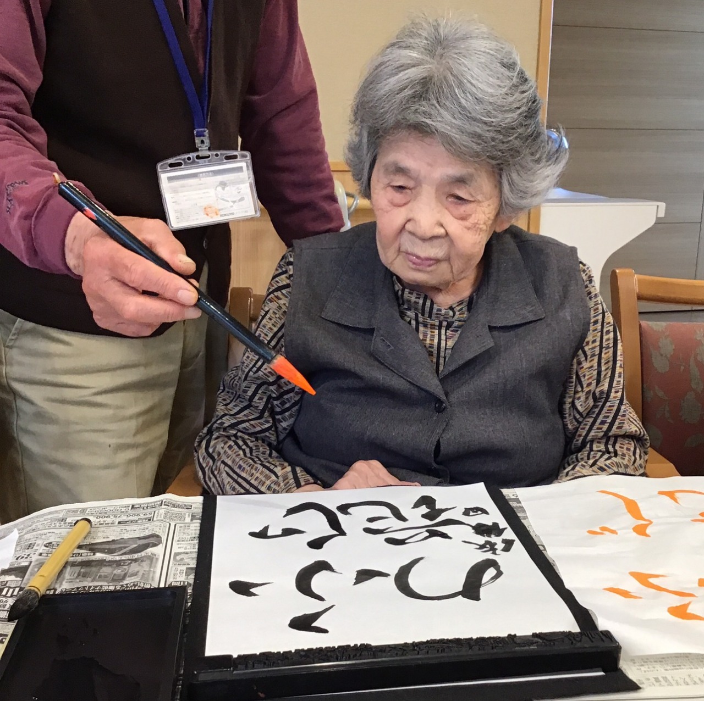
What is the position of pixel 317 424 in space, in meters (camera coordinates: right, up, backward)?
(-0.06, -0.13, -1.24)

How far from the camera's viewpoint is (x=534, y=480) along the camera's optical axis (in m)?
1.23

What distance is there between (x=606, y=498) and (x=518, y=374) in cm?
32

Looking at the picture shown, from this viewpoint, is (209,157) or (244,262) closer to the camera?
(209,157)

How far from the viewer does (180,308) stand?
875 mm

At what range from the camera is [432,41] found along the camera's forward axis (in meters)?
1.12

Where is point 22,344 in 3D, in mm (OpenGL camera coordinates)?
(-535, 10, -1171)

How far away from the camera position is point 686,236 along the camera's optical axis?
18.0ft

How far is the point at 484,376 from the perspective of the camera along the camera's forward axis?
1.19 meters

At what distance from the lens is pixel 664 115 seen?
17.3 ft

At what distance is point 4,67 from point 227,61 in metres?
0.39

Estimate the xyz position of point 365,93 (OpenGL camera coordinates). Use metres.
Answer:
(0.02, 0.41, -1.16)

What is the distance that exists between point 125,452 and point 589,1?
15.9 ft

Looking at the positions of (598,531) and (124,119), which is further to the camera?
(124,119)

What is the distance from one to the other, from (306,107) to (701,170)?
15.9 feet

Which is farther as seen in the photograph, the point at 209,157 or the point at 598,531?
the point at 209,157

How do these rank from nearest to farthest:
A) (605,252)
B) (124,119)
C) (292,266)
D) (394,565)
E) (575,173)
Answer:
1. (394,565)
2. (124,119)
3. (292,266)
4. (605,252)
5. (575,173)

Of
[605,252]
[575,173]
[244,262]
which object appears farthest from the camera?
[575,173]

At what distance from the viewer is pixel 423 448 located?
3.80 ft

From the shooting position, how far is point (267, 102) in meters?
1.42

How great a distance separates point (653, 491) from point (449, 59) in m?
0.69

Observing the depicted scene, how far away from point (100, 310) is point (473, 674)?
655 millimetres

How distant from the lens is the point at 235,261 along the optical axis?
2.38 meters
